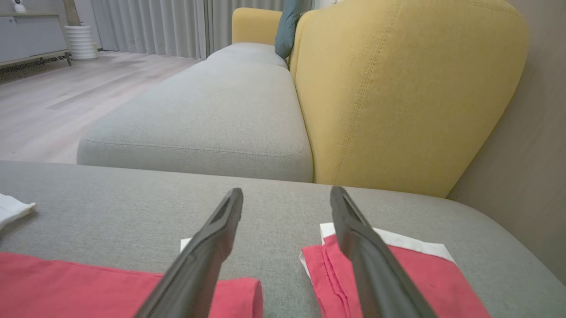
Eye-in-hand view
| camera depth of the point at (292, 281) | 8.0 in. |
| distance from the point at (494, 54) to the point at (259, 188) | 16.6 in. |
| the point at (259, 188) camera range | 13.1 in. |
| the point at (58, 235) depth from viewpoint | 8.5 in. |
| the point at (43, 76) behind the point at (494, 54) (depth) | 60.9 in. |
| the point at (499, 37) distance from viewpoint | 12.4 in. |
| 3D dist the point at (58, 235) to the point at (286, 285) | 9.5 in. |
